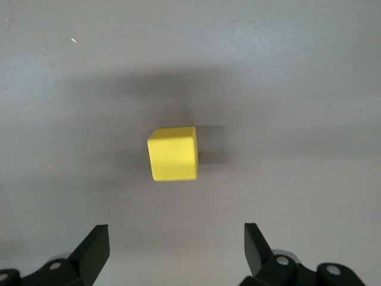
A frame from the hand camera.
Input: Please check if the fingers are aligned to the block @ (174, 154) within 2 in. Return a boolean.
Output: True
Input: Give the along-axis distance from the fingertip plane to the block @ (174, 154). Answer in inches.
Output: 3.5 in
